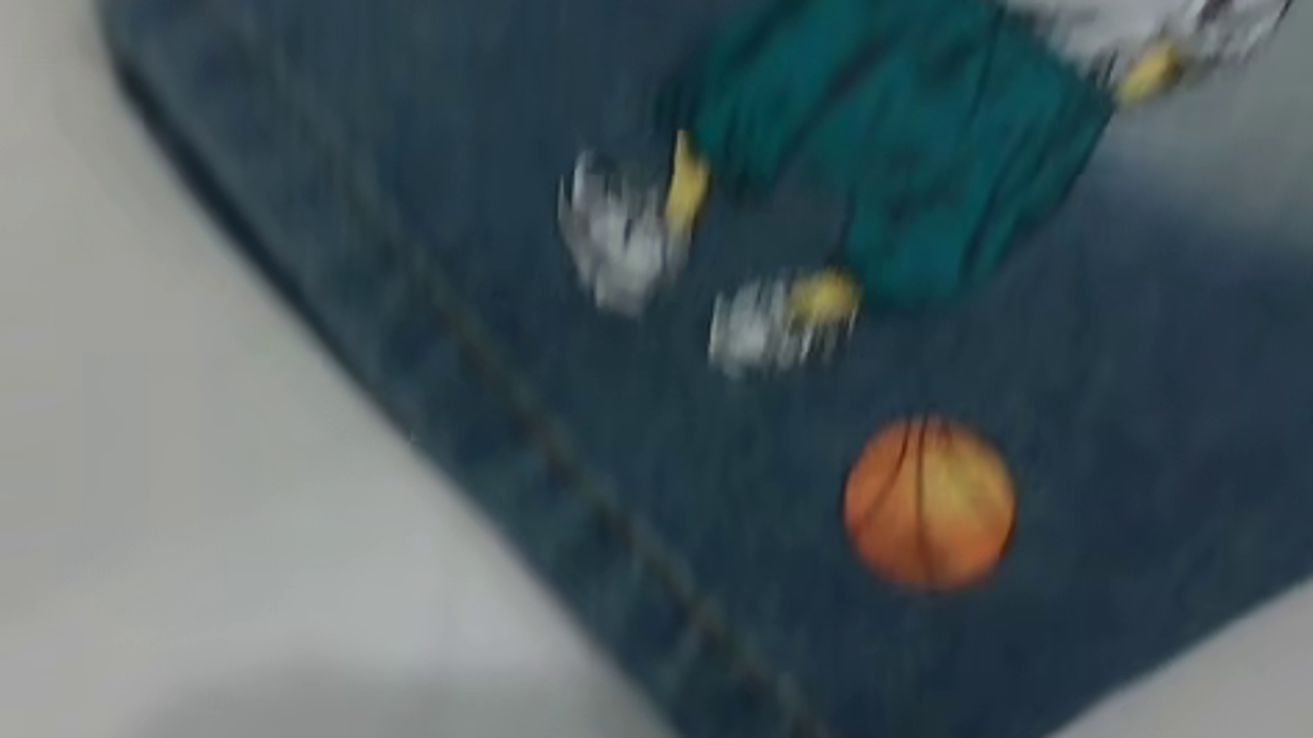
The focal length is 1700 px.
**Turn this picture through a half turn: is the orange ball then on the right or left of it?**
left

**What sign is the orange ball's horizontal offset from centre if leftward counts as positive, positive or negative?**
negative

